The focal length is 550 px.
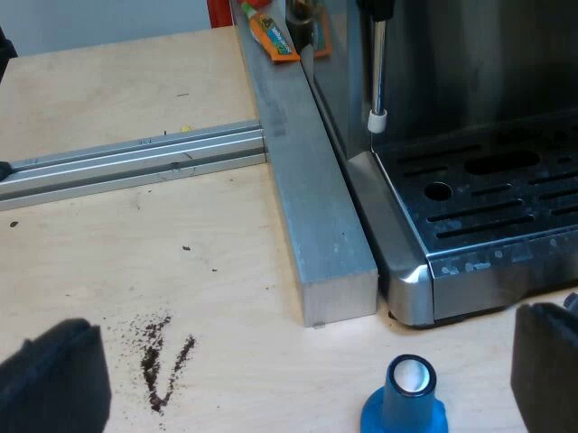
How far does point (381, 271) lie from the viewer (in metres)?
0.361

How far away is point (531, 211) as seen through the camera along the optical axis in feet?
1.205

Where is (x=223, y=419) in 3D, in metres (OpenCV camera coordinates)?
(-0.045, 0.117, 0.340)

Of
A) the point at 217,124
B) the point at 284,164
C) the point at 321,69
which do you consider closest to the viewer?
the point at 284,164

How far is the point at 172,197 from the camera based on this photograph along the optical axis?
0.488 m

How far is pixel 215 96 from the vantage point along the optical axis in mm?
596

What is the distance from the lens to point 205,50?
667mm

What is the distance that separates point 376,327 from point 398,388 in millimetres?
106

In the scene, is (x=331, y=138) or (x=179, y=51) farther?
(x=179, y=51)

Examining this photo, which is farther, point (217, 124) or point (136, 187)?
point (217, 124)

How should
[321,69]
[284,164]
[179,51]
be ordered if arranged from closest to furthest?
1. [284,164]
2. [321,69]
3. [179,51]

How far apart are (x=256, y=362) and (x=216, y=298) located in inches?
2.54

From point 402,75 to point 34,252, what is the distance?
324mm

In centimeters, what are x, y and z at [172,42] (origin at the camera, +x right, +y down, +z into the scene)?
(-15.4, -23.5, 68.9)

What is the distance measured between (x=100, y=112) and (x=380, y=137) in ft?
1.079

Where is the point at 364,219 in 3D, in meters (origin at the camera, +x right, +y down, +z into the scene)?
(0.048, -0.008, 0.386)

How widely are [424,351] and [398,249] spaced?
0.070 m

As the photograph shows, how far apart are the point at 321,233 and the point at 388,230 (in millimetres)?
45

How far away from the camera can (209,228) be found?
1.502 ft

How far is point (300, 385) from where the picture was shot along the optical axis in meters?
0.352

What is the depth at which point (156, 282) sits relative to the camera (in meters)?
0.421

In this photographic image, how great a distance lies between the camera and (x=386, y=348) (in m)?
0.366

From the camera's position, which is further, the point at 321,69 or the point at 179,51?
the point at 179,51
